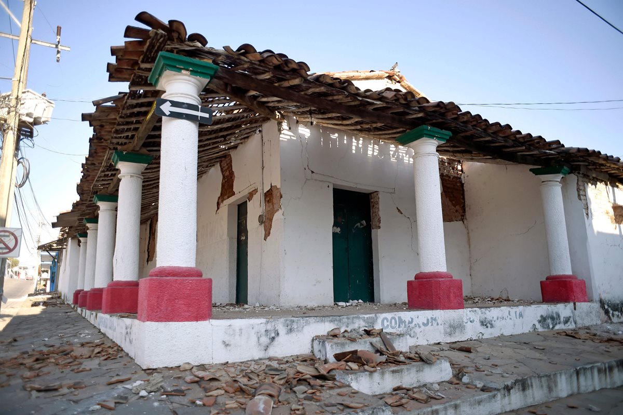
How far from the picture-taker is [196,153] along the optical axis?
4117 mm

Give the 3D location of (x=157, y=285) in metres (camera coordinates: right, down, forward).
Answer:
(-1.33, 0.67, 3.58)

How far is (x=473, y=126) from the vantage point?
6.00m

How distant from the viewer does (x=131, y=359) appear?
13.3ft

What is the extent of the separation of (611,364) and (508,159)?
3.45 m

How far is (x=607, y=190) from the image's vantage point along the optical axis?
845 centimetres

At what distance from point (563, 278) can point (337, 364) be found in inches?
211

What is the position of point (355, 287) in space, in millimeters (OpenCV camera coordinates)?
(791, 1441, 7500)

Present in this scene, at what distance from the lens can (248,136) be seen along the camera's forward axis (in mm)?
7668

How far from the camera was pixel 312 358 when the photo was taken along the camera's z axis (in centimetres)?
397

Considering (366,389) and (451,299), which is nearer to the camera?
(366,389)

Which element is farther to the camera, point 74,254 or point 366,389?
point 74,254

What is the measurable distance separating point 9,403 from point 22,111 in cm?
1155

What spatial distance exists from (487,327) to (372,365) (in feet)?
9.43

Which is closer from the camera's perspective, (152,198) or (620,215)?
(620,215)

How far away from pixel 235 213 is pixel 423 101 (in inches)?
181

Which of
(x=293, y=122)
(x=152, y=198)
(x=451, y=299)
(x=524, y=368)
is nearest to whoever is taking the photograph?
(x=524, y=368)

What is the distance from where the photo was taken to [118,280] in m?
6.12

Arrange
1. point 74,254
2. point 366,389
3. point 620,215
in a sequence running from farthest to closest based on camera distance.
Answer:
point 74,254 > point 620,215 > point 366,389

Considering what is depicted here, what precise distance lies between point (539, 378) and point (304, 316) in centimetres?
241

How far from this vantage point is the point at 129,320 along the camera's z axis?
4.39 meters

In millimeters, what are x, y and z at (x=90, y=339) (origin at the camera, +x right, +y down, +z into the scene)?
(-3059, 1833, 5762)

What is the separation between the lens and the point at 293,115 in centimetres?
669
